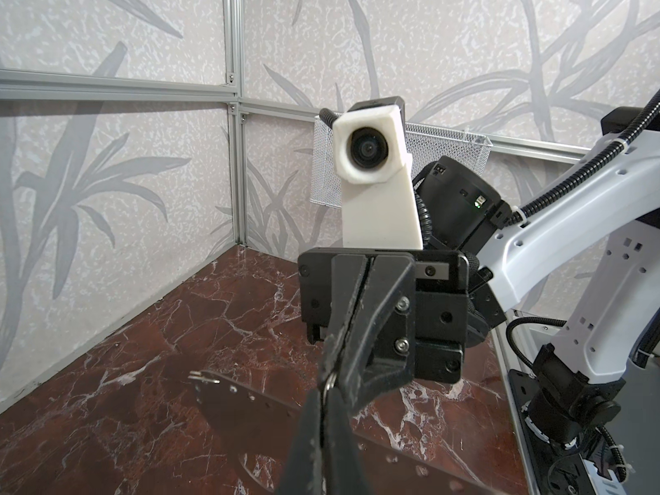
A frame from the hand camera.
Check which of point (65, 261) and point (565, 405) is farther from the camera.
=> Point (65, 261)
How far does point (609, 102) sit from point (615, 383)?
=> Approx. 46.7 cm
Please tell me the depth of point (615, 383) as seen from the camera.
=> Approx. 36.6 cm
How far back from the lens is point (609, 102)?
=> Approx. 52.2 cm
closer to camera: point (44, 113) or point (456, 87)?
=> Point (44, 113)
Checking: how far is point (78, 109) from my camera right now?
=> Approx. 42.1 cm
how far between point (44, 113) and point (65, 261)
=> Approx. 21.3 cm
